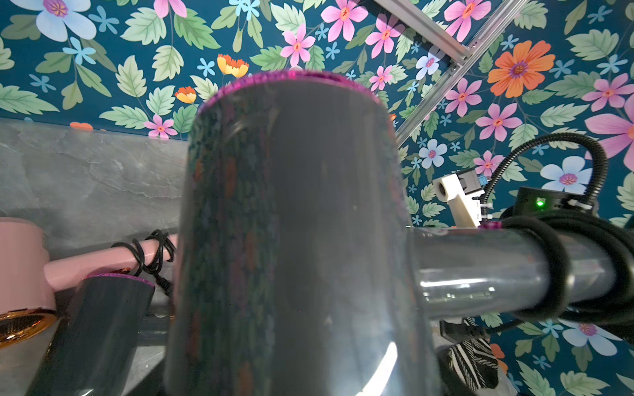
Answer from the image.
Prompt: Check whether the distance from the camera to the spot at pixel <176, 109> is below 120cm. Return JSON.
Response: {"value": true}

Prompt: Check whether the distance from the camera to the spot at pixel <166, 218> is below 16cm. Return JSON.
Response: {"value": false}

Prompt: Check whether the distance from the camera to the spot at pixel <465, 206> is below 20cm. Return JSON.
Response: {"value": false}

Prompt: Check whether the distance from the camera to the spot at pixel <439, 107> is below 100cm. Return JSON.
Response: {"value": true}

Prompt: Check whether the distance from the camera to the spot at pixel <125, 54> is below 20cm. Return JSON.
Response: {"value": false}

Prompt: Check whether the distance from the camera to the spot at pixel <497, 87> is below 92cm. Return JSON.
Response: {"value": true}

